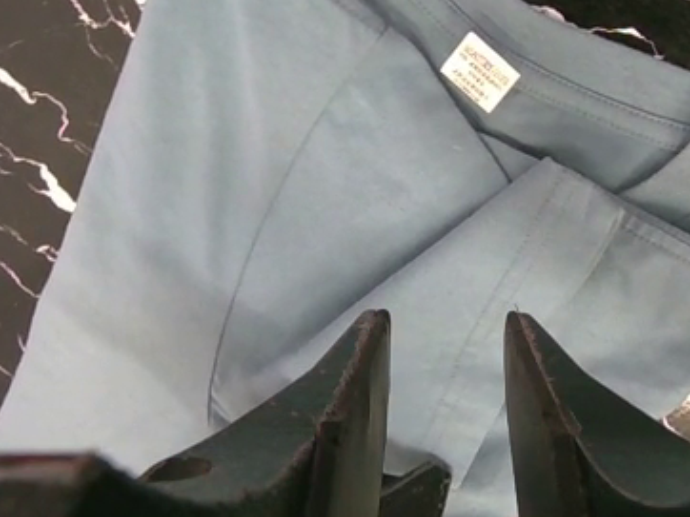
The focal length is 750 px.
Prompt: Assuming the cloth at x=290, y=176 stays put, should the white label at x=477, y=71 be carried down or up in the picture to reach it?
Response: down

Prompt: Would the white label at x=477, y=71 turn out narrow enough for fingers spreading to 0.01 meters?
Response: no

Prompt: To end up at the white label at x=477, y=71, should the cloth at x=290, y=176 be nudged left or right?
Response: right

